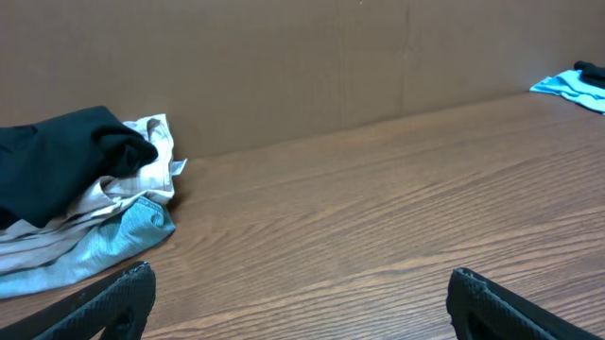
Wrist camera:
closer to camera (the spot at 119,176 vs the brown wall @ 331,57) ... the spot at 119,176
closer to camera (the spot at 260,49 vs the spot at 43,320) ... the spot at 43,320
closer to camera (the spot at 301,169 vs the spot at 474,54) ... the spot at 301,169
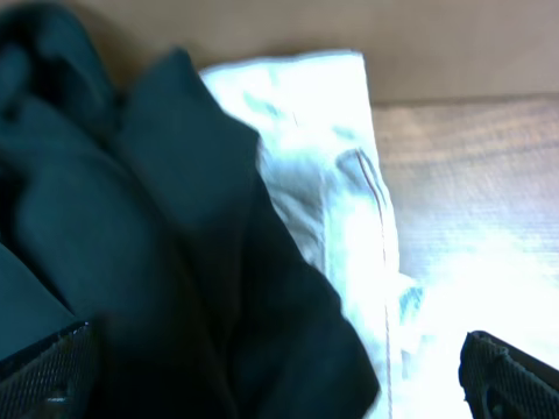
closer to camera (the black shirt @ 84,234 vs the cardboard-coloured wall @ 467,48) ... the black shirt
closer to camera (the white garment @ 339,175 vs the spot at 75,186) ... the spot at 75,186
closer to camera (the spot at 427,148 vs the spot at 73,62) ... the spot at 73,62
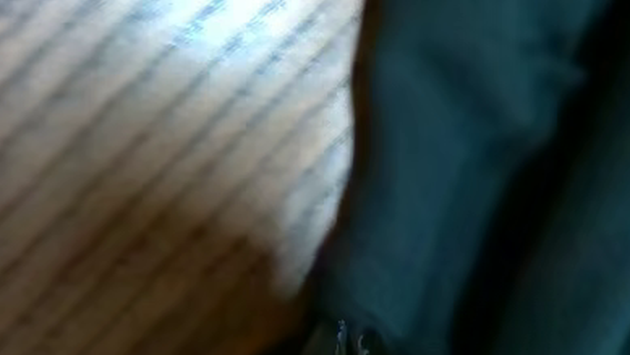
closer to camera (the spot at 0,39 vs the spot at 446,229) ... the spot at 0,39
